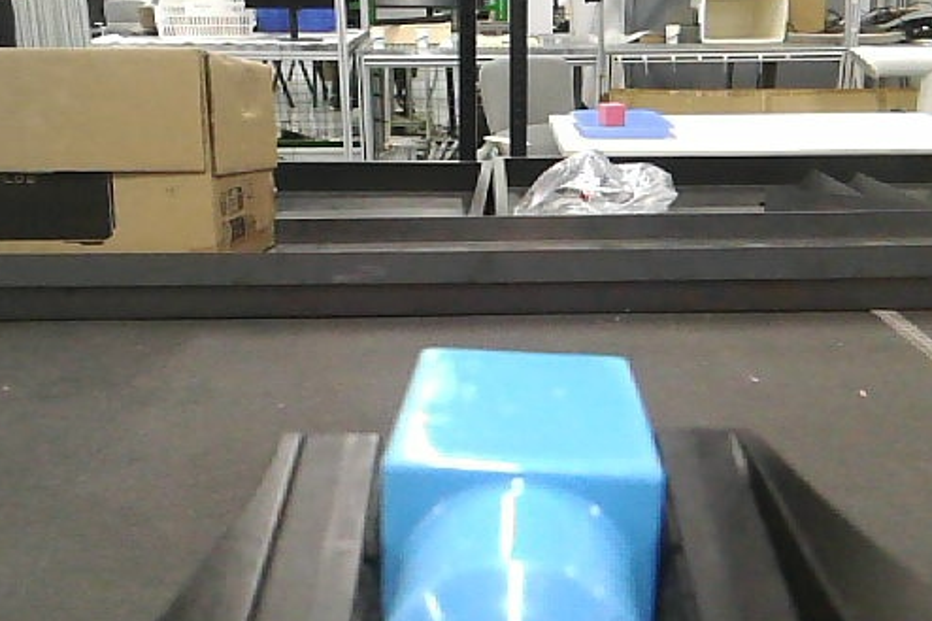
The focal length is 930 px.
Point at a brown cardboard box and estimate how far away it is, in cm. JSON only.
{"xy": [80, 150], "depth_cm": 97.2}
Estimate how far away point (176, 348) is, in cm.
93.3
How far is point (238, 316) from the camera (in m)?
1.004
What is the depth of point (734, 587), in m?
0.086
